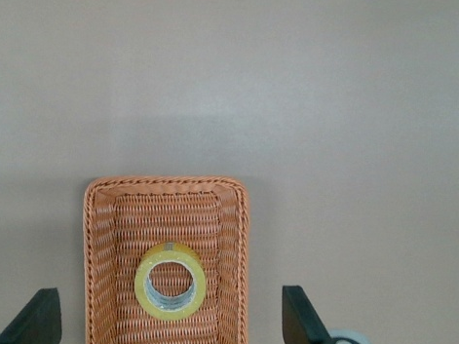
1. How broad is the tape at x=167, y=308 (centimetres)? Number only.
10.8
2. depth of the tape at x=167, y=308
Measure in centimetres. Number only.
59.1
